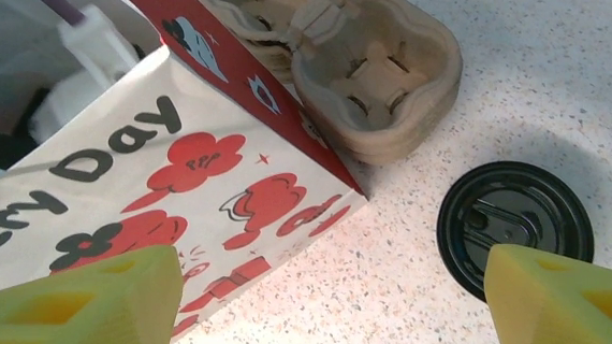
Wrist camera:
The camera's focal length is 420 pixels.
What distance is the glossy round black lid located at (507, 201) from the camera at?
A) 0.28 meters B) 0.19 meters C) 0.09 meters D) 0.13 meters
Answer:
A
Straight-line distance, gripper fingertips to the bag located at (197, 156)?
A) 0.18 meters B) 0.08 meters
Answer:
B
How far left or right should I steer the arm to line up with the glossy round black lid located at (507, 201)?
A) left by 0.12 meters B) right by 0.12 meters
Answer:
B
